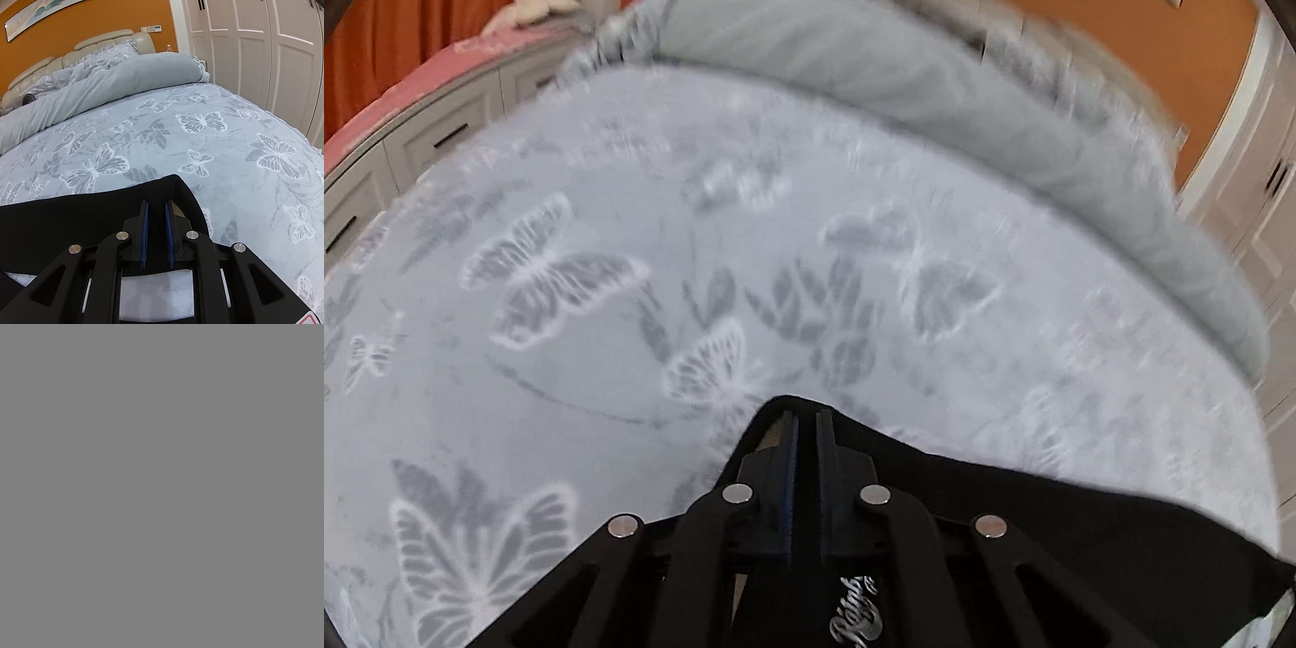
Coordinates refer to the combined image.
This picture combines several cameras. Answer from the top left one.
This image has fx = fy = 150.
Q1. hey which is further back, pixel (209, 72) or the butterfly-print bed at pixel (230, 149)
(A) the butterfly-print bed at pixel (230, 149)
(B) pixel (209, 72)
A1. B

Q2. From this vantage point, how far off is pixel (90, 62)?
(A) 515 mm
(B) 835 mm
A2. B

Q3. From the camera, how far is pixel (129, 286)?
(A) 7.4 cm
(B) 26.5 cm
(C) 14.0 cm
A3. C

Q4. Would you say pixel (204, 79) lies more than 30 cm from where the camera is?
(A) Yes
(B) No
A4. A

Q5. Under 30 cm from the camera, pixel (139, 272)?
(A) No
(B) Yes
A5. B

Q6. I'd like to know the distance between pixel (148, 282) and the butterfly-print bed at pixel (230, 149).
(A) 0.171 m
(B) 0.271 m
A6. B

